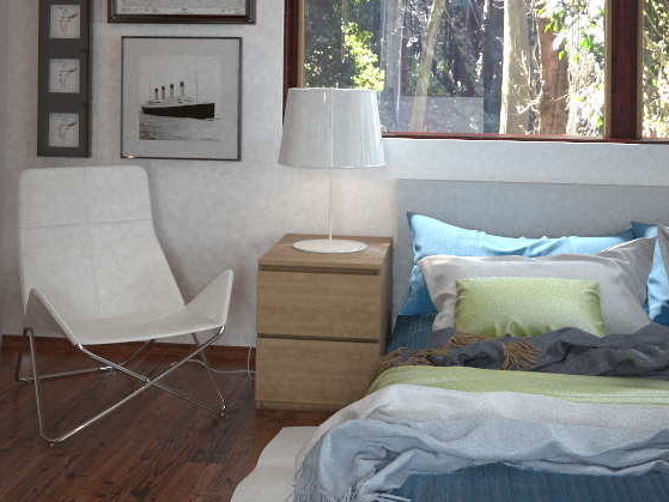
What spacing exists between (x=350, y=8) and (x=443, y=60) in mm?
442

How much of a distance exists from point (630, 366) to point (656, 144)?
4.82ft

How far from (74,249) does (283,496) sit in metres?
1.35

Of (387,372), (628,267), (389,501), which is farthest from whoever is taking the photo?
(628,267)

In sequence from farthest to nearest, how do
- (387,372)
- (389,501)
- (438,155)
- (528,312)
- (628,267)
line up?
(438,155), (628,267), (528,312), (387,372), (389,501)

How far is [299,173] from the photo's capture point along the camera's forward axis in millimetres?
4240

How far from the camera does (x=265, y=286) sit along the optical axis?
3.68 meters

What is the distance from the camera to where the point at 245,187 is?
428 cm

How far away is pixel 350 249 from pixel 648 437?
162cm

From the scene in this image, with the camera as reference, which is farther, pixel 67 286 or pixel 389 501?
pixel 67 286

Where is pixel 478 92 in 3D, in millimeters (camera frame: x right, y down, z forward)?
(588, -641, 4236)

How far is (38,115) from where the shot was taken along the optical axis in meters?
4.29

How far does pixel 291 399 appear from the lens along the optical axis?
12.2 ft

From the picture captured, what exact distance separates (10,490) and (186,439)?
1.98 ft

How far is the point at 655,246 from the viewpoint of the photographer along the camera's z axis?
154 inches

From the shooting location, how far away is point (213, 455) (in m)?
3.32

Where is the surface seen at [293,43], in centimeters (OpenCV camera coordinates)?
(-17, -86, 429)

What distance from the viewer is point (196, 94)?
4201 millimetres

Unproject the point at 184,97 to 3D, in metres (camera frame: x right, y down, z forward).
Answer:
(-0.61, -0.62, 4.21)

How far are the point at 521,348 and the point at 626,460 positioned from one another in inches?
27.5

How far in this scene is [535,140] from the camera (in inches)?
162

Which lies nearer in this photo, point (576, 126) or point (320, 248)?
point (320, 248)

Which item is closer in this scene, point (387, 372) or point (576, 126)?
point (387, 372)
